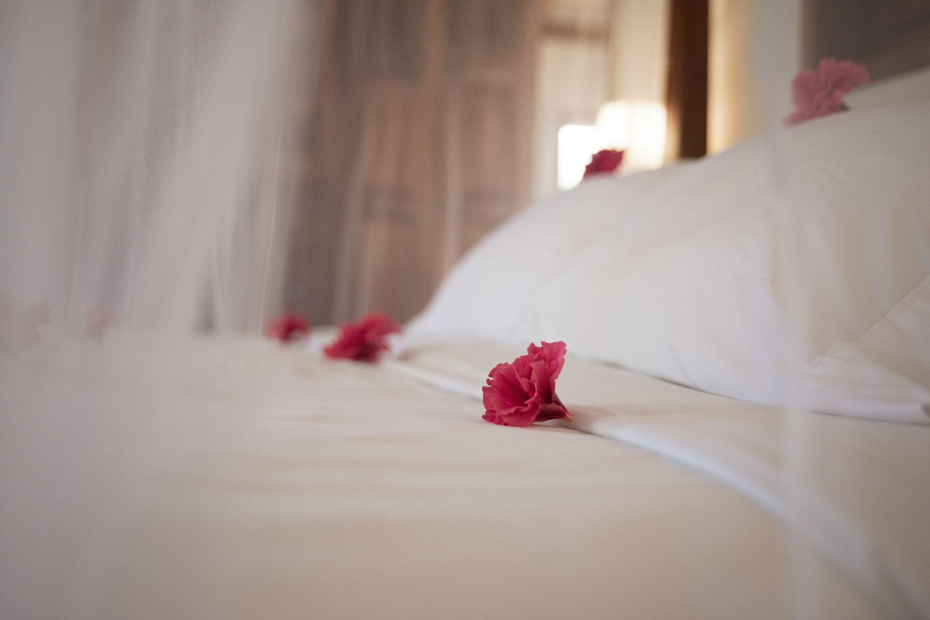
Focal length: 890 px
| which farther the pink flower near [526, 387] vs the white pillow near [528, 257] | The white pillow |
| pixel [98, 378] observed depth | 50.5 cm |
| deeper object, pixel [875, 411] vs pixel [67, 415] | Pixel [875, 411] |
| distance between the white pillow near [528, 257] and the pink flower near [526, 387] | 41.8 cm |
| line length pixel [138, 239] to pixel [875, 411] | 46.9 cm |
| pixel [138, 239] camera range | 52.4 cm |
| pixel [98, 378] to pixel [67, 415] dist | 3.1 cm |
